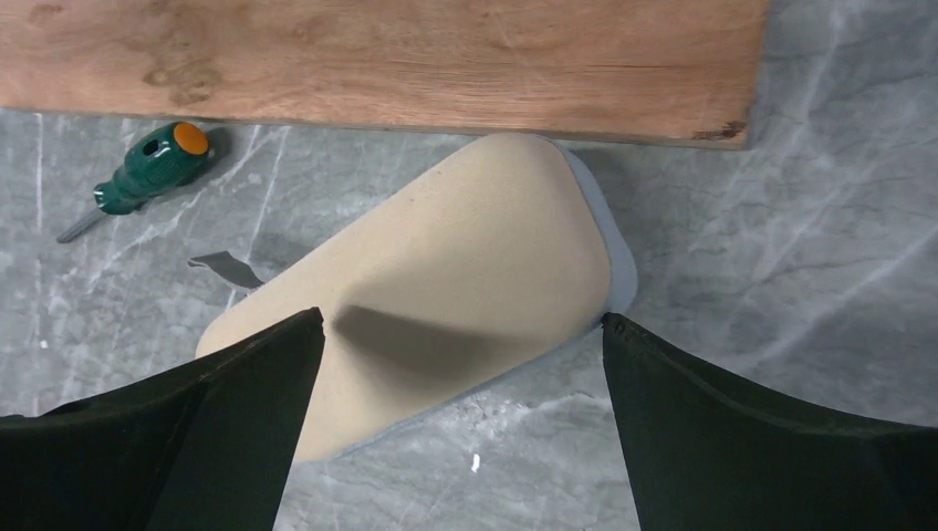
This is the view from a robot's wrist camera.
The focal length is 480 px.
Closer to the TCP: the beige oval sleeve at pixel (x=457, y=282) or the green-handled screwdriver at pixel (x=164, y=160)?
The beige oval sleeve
Along the approach direction, how far must the gripper still advance to reach the wooden board at pixel (x=597, y=69)?
7.4 centimeters
what sideways move puts the gripper in line with the wooden board at pixel (x=597, y=69)?
4.6 centimeters to the right
